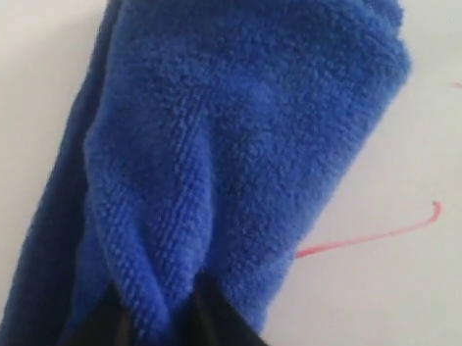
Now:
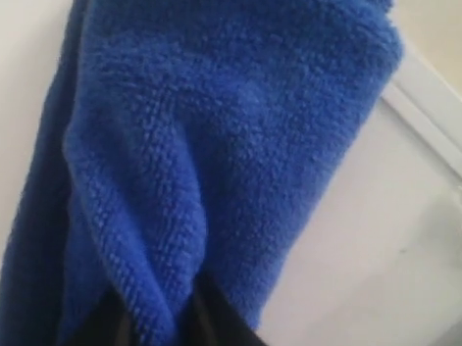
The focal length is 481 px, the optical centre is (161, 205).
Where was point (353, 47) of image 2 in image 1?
moved
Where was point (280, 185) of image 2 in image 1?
moved
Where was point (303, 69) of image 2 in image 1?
moved
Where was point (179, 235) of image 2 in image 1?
moved
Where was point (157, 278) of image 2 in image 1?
moved
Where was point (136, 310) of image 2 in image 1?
moved
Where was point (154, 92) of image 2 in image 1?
moved
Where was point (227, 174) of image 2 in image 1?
moved
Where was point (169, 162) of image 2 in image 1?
moved
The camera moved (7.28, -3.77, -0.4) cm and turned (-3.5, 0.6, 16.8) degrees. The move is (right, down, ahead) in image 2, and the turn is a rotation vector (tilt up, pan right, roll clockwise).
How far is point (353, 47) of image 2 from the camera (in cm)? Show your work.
Match in image 1: it moved, so can't triangulate
Depth ≈ 11.3 cm
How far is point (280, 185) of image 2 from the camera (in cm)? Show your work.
Match in image 1: it moved, so can't triangulate
Depth ≈ 11.5 cm
